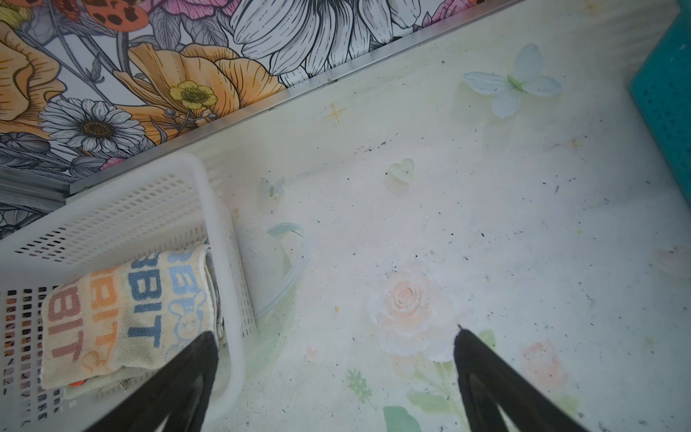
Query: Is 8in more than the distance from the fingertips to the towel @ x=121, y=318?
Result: No.
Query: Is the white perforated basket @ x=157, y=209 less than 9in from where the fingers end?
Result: No.
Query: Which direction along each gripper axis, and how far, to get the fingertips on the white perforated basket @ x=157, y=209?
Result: Left: 9.9in; down: 2.7in; forward: 9.8in.
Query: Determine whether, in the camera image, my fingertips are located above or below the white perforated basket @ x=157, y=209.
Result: Below.
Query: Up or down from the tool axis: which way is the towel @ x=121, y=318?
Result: Down.
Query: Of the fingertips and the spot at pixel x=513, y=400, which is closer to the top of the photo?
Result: The fingertips.
